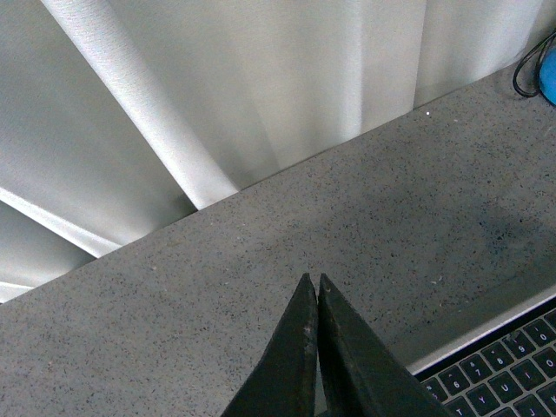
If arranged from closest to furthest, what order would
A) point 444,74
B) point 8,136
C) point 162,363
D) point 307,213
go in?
point 8,136
point 162,363
point 307,213
point 444,74

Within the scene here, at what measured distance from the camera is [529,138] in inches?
13.93

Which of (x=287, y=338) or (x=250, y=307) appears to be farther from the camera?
(x=250, y=307)

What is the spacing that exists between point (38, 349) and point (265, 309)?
0.243 meters

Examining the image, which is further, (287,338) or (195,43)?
(195,43)

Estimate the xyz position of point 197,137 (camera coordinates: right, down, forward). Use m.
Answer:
(-0.072, -0.068, 0.310)

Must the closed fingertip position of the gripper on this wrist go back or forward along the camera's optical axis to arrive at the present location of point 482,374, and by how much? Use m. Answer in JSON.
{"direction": "forward", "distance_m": 0.151}

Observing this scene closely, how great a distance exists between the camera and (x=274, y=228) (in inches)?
14.38

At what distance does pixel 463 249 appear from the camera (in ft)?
1.021

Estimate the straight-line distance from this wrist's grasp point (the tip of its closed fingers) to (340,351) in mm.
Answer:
32

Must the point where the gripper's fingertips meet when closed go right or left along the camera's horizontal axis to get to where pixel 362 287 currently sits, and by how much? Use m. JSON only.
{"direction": "right", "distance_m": 0.068}

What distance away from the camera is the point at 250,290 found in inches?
13.26

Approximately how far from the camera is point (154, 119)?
27.0cm

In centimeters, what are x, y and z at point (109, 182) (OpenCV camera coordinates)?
(-16.2, -3.1, 33.0)

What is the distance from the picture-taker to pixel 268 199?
0.386 metres

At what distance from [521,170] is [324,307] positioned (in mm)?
348

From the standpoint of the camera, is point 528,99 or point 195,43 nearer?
point 195,43

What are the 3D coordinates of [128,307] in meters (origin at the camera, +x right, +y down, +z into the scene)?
(-0.155, 0.096, 0.357)

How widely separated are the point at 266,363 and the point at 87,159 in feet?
0.989

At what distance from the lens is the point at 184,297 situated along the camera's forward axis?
0.349 meters

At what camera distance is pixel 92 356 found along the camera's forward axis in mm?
338

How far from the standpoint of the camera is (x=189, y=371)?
1.020 ft

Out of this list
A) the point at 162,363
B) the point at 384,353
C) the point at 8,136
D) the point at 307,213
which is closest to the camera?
the point at 384,353

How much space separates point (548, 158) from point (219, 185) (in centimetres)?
33.3

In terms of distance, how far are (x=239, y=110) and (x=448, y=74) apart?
255 millimetres

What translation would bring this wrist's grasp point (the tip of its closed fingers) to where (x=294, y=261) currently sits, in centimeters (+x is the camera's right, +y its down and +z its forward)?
(0.7, 2.5, 24.1)

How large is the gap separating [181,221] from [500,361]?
326mm
